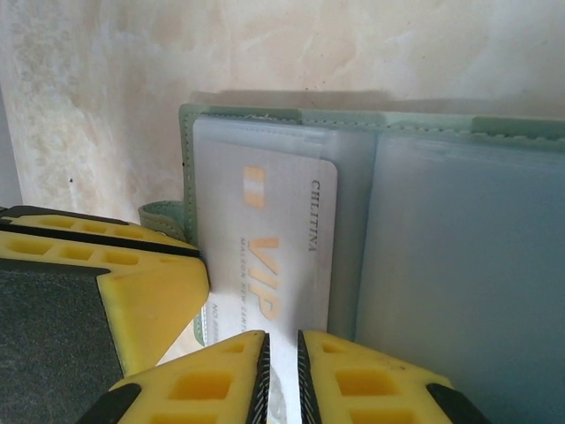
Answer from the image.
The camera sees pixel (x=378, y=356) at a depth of 7.4cm.
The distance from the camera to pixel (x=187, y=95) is 13.5cm.
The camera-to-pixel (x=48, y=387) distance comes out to 9.0cm.
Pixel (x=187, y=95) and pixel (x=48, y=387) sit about 10.5cm from each other.
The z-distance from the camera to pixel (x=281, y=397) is 11.1cm.
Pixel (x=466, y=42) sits 6.5cm from the camera.
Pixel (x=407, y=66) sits 7.3cm from the camera.
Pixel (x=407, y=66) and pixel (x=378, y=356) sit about 6.2cm from each other.
